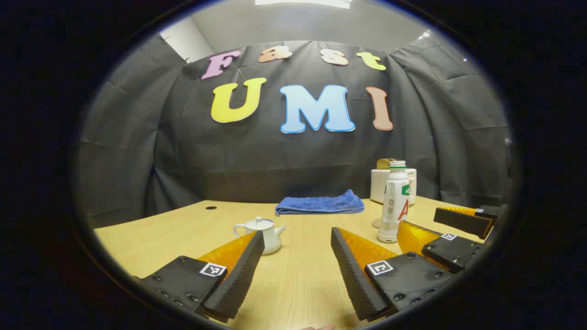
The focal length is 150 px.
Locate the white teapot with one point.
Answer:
[265, 233]

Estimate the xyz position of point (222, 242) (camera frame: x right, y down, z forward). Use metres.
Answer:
(-0.187, 0.219, 0.302)

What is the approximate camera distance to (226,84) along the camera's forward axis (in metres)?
0.71

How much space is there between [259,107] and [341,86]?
19.23 inches

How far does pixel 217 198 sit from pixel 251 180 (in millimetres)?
267

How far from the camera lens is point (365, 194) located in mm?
700

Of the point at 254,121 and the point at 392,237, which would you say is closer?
the point at 392,237

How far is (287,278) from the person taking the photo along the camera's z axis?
0.18 meters

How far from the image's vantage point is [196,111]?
69.6 centimetres

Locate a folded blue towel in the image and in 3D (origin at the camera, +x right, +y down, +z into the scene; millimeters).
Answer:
(320, 204), at (103, 163, 567)

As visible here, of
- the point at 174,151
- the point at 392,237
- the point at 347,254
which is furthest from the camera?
the point at 174,151

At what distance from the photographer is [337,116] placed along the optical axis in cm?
69.0

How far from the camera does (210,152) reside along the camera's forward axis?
704mm

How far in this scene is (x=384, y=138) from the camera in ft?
2.27

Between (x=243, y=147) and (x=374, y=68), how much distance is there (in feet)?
3.62

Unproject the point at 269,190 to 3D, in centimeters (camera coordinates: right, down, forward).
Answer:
(-12.6, 12.6, 72.7)

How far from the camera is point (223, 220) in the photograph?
18.40 inches

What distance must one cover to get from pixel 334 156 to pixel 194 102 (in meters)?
0.95

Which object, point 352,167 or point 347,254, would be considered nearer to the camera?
point 347,254
